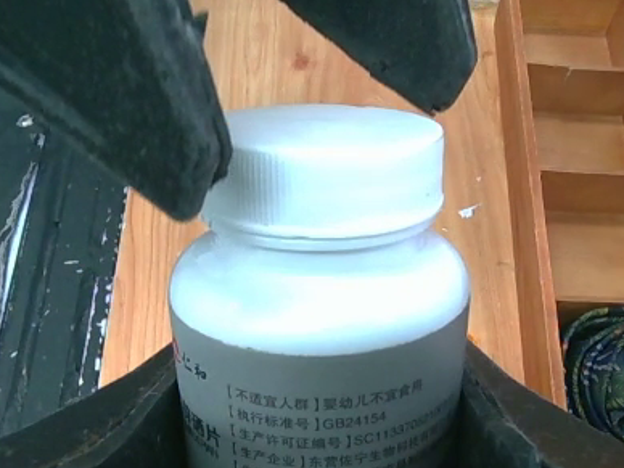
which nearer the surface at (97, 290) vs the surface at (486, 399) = The surface at (486, 399).
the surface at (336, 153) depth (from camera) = 81 millimeters.
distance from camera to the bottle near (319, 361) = 84 millimeters.
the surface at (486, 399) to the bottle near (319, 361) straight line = 30 millimeters.
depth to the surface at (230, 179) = 86 millimeters.
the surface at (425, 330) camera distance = 88 millimeters.
